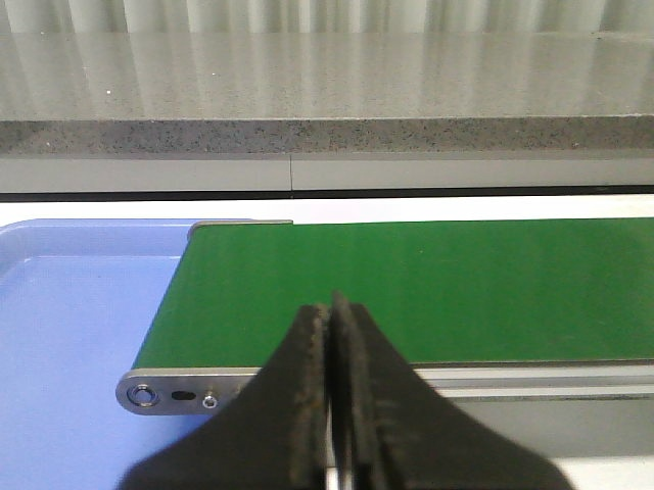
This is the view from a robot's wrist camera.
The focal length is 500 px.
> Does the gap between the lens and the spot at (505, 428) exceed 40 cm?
no
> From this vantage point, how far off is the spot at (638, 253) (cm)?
34.9 cm
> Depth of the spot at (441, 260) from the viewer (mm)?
344 mm
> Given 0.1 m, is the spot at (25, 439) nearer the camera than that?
no
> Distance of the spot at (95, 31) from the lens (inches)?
41.5 in
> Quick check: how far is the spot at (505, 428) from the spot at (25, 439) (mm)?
289 mm
